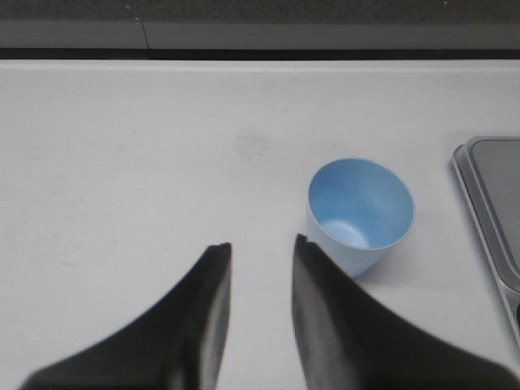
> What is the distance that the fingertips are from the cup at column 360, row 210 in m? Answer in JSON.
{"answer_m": 0.241}
